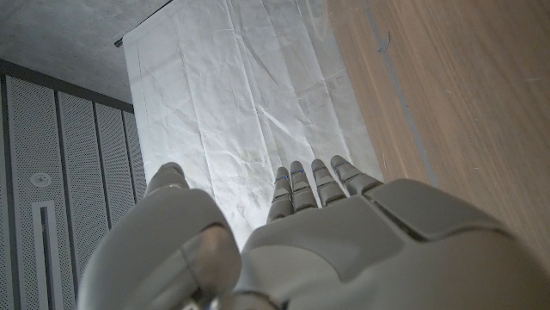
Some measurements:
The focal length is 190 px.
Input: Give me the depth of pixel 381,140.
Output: 48.0 cm.
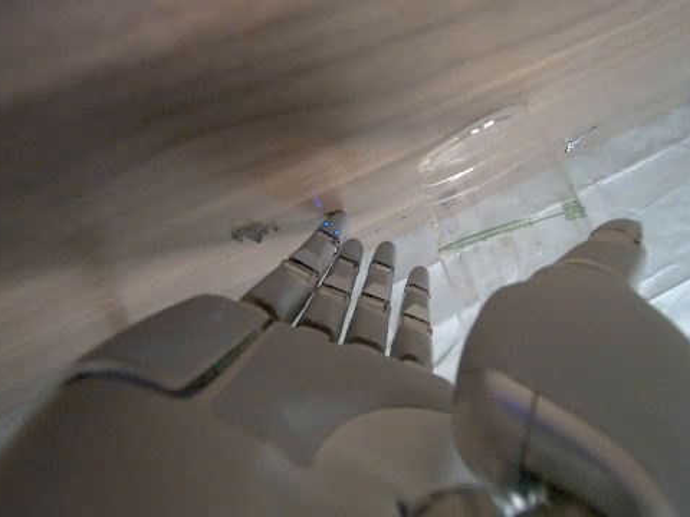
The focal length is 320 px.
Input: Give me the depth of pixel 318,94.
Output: 7.4 cm.
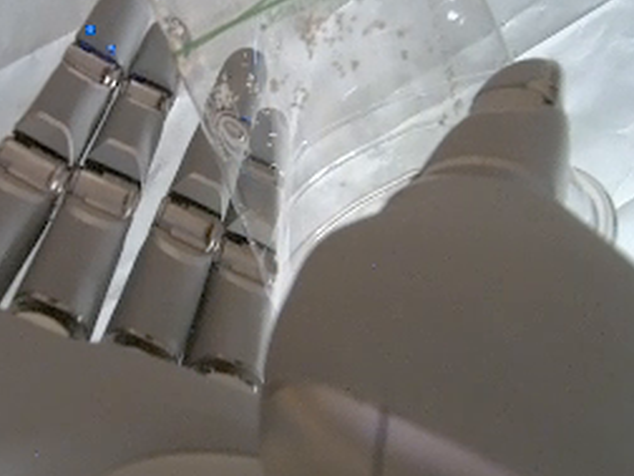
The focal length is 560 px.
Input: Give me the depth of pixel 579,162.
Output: 80.8 cm.
